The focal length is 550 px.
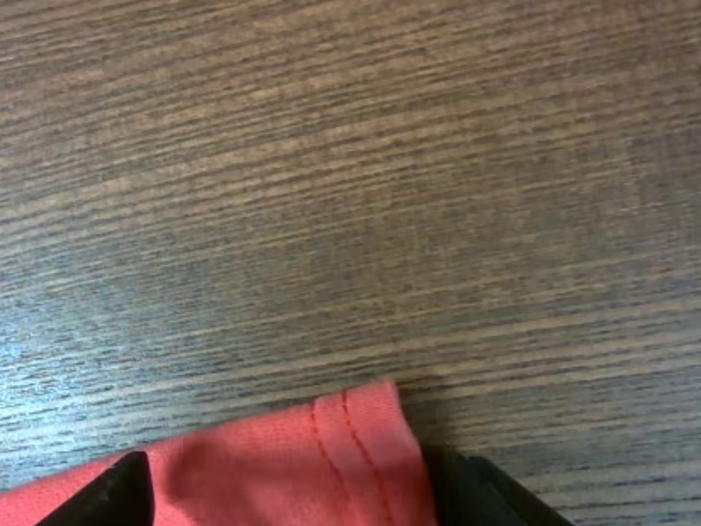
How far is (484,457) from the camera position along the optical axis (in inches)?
3.55

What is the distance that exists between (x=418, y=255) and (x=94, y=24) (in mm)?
88

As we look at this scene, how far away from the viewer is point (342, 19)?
114 mm

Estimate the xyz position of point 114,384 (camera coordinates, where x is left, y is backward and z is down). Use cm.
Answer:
(4.8, -10.9, 2.5)

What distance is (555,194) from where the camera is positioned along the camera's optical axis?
10.5 centimetres

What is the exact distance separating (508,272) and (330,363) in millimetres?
37

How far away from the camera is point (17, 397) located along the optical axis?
110 millimetres

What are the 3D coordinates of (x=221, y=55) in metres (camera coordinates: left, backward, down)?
(0.028, -0.116, -0.044)

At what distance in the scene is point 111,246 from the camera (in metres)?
0.113

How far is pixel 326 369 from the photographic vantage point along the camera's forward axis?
0.105m

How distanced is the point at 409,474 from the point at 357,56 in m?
0.082

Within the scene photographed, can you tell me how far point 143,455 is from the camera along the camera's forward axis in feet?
0.286

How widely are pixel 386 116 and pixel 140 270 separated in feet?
0.194

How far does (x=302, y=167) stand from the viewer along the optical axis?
111 mm

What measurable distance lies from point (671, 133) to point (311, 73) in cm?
6.9

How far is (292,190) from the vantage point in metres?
0.110

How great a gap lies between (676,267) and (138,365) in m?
0.103

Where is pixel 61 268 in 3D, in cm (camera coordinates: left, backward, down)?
(6.2, -11.3, 0.1)
